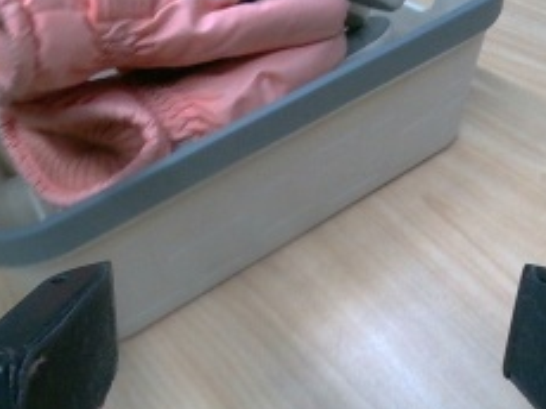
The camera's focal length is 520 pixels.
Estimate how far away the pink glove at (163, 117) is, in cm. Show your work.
Real size ≈ 14.0 cm
Edges: (16, 161), (328, 69)
Size in the image = √((328 - 16)² + (161 - 69)²) = 325 px
Depth = focal length × real size / size in the image = 520 × 14.0 / 325 = 22.4 cm
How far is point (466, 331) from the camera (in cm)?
22.1
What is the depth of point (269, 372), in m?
0.224
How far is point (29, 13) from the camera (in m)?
0.165
